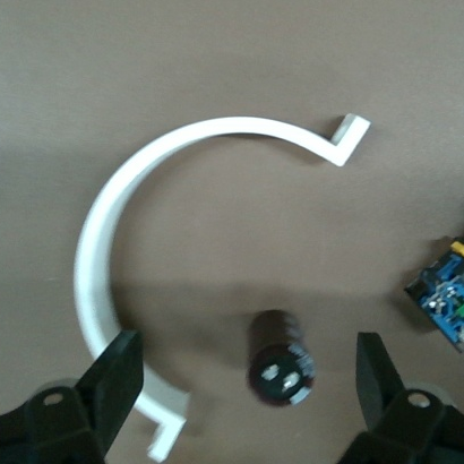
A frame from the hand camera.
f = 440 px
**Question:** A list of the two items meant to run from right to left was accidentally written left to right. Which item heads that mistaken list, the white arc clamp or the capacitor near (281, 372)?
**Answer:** the white arc clamp

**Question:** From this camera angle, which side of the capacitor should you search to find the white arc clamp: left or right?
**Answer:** left

